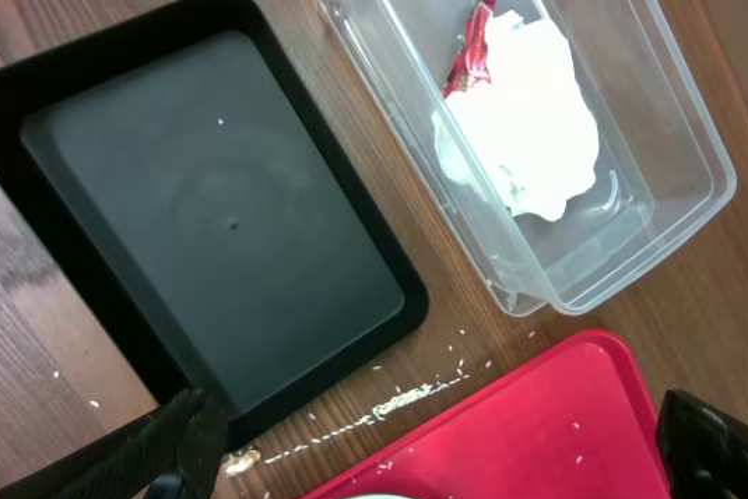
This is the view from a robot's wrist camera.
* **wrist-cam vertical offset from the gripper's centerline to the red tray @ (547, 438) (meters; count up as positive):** -0.255
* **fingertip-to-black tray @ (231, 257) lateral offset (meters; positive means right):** -0.153
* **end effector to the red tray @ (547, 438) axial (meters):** 0.220
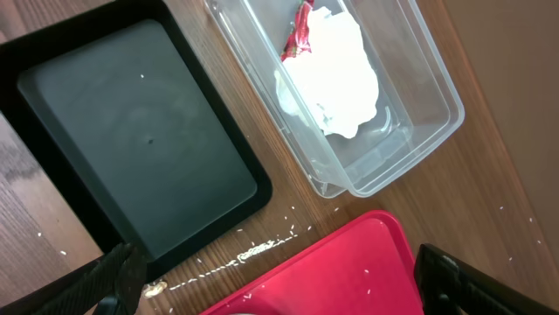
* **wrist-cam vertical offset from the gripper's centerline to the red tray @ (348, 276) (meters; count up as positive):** -0.259
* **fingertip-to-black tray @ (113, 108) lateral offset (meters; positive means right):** -0.189
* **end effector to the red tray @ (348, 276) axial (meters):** 0.219
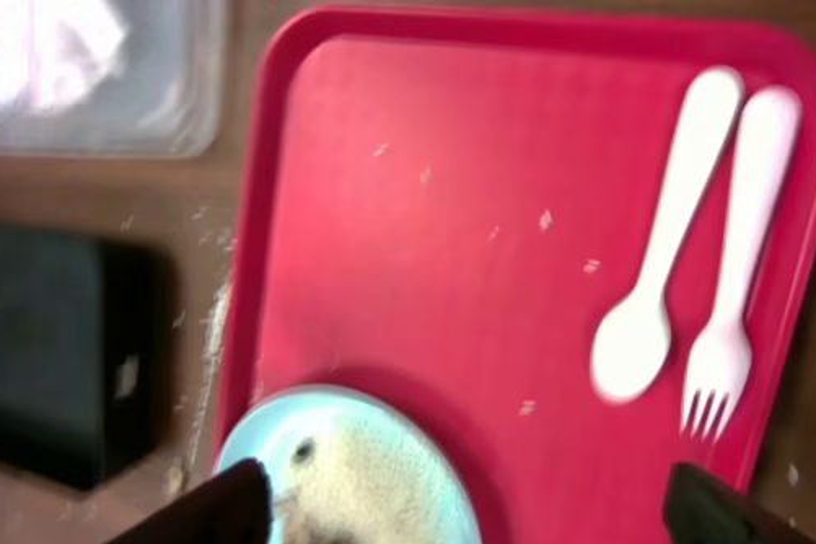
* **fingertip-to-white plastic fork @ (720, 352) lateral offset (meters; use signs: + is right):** +0.116
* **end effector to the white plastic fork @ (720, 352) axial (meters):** 0.137
